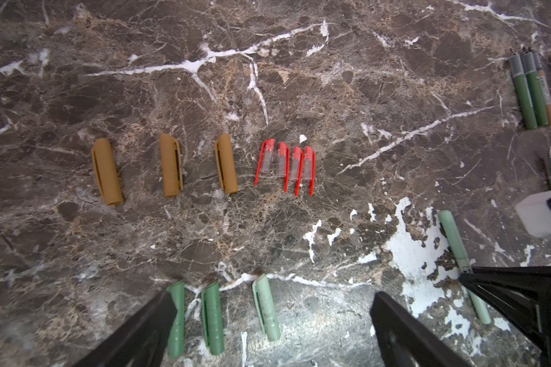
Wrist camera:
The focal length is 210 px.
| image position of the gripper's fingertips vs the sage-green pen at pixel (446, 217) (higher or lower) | lower |
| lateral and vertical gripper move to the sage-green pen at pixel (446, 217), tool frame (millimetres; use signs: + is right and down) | (223, 63) |
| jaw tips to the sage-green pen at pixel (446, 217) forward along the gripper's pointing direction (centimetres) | 15.0 |
